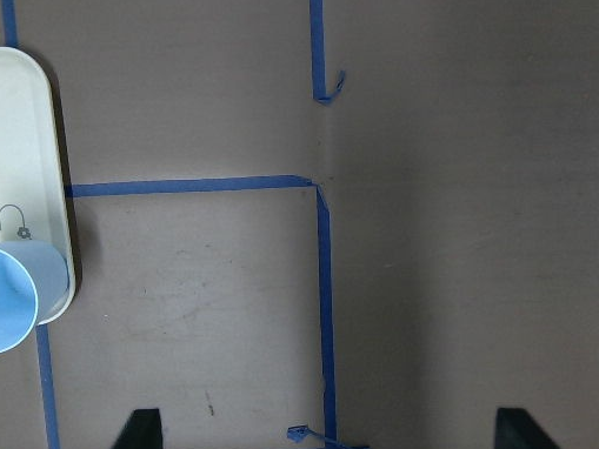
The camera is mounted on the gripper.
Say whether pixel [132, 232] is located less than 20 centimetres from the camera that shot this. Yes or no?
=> No
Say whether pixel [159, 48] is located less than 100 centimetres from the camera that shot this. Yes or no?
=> Yes
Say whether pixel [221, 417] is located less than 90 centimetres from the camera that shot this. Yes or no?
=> Yes
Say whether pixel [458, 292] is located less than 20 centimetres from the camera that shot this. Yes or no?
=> No
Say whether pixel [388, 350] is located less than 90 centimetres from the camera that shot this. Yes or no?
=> Yes
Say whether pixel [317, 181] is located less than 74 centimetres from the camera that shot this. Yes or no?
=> Yes
